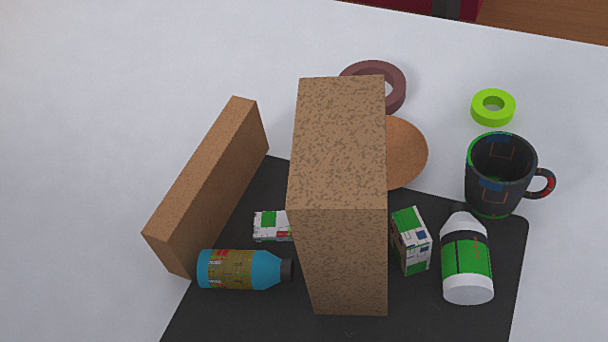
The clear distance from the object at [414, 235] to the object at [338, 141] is 0.2 inches.
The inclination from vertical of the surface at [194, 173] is 90 deg.
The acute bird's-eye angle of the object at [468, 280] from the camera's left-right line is 85 deg.
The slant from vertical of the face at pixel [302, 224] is 0 deg.
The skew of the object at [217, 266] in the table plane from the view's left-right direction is 5 deg.
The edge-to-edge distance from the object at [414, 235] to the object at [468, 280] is 0.5 inches.
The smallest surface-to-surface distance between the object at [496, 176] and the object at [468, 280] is 0.4 inches.
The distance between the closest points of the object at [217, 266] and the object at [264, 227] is 1.1 inches.
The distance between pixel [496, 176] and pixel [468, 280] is 7.8 inches.
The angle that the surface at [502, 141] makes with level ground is 88 deg.
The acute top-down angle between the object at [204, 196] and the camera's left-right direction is 66 deg.
